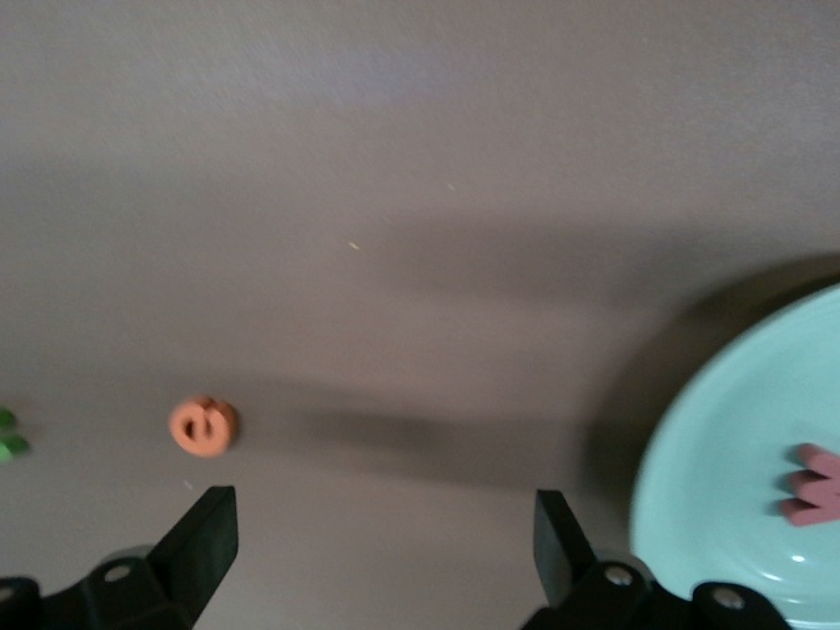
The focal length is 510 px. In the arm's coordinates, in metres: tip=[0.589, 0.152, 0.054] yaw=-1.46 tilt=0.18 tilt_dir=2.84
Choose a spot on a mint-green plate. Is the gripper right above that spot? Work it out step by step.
Mint-green plate: at (706, 524)
Where the gripper would land: (406, 418)
Offset right in the image ≈ 0.131 m
Offset up in the image ≈ -0.046 m
Image right, in the arm's axes = (cos(yaw), sin(yaw)) = (cos(-1.46), sin(-1.46)) = (0.111, -0.994)
Image up, in the arm's axes = (-sin(yaw), cos(yaw)) = (0.994, 0.111)
Move = offset right × image right + offset up × image up = 0.131 × (0.111, -0.994) + (-0.046) × (0.994, 0.111) = (-0.031, -0.135) m
New position = tip + move = (0.589, 0.152) + (-0.031, -0.135) = (0.558, 0.017) m
Distance to move = √((-0.031)² + (-0.135)²) = 0.139 m
Lined up (within 0.02 m)? 0.139 ≥ 0.02, so no
